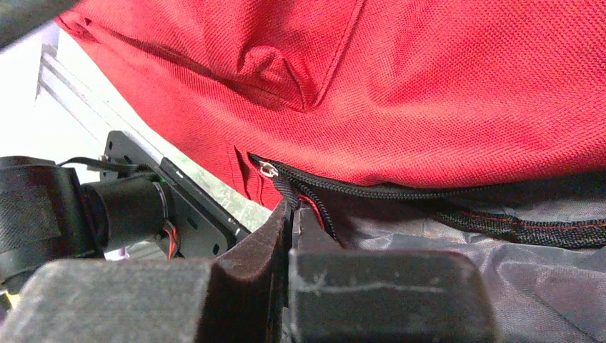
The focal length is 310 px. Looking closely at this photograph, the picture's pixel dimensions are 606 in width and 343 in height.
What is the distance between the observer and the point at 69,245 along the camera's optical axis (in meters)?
0.206

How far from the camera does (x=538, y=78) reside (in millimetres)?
118

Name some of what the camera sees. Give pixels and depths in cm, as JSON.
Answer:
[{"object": "metal slider", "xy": [268, 170], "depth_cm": 19.3}]

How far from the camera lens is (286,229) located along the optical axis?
11.0 centimetres

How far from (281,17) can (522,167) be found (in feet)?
0.411

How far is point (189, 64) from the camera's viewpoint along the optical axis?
17.7 centimetres

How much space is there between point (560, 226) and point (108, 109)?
418 millimetres

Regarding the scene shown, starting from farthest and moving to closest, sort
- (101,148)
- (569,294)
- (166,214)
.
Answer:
(101,148), (166,214), (569,294)

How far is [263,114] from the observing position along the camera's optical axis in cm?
17.4

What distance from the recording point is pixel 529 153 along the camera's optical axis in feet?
0.393

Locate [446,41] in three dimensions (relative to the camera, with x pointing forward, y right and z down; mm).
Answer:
(128, 58, -54)

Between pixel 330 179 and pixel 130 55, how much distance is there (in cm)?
15.8

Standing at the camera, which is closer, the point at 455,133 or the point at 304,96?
the point at 455,133

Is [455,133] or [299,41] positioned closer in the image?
[455,133]

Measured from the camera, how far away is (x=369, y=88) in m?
0.151

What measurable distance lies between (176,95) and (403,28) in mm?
144

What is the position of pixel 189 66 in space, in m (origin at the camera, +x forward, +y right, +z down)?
(0.179, -0.069, -0.060)

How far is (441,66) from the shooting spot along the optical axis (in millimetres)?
132
